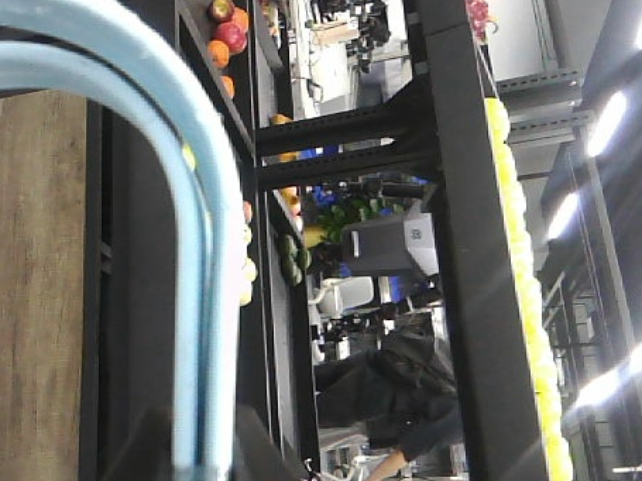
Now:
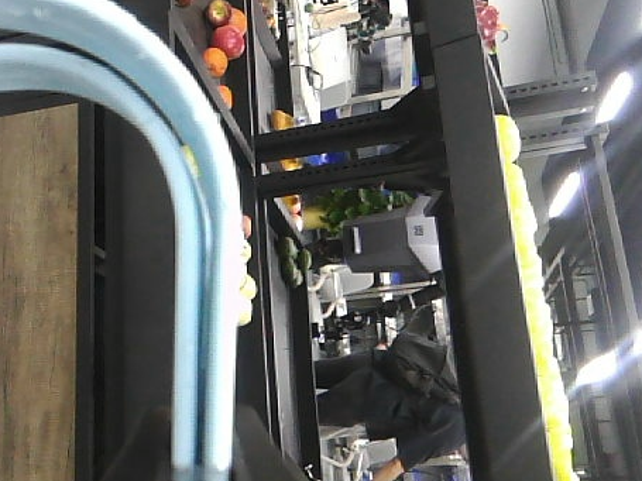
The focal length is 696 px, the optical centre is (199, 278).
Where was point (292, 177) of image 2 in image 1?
[292, 167]
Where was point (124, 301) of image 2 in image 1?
[129, 264]
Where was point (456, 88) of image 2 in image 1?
[448, 73]
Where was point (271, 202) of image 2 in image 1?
[271, 196]
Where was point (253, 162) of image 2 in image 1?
[253, 154]
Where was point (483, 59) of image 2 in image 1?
[473, 48]
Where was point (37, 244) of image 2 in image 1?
[46, 214]
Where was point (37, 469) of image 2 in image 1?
[43, 423]
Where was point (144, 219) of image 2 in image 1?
[149, 187]
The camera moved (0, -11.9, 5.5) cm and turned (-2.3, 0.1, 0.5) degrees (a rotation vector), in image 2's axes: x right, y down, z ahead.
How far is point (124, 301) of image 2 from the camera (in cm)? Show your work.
Match in image 1: (129, 264)
Lens distortion: small
Without the rotation = (129, 264) rotated by (2.3, -0.1, -0.5) degrees = (127, 237)
Shift in y = 237 - 301 = -64 px
Pixels from centre = 237 - 278 = -41 px
Depth = (focal length * move down - pixels from centre * move ahead) / shift = (696 * (-11.9) - (-41) * 5.5) / (-64) = (-8282.4 - (-225.5)) / (-64) = -8056.9 / (-64) = 125.9 cm
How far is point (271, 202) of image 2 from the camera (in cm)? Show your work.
Match in image 1: (271, 196)
Lens distortion: small
Without the rotation = (271, 196) rotated by (2.3, -0.1, -0.5) degrees = (269, 167)
Shift in y = 167 - 202 = -35 px
Pixels from centre = 167 - 278 = -111 px
Depth = (focal length * move down - pixels from centre * move ahead) / shift = (696 * (-11.9) - (-111) * 5.5) / (-35) = (-8282.4 - (-610.5)) / (-35) = -7671.9 / (-35) = 219.2 cm
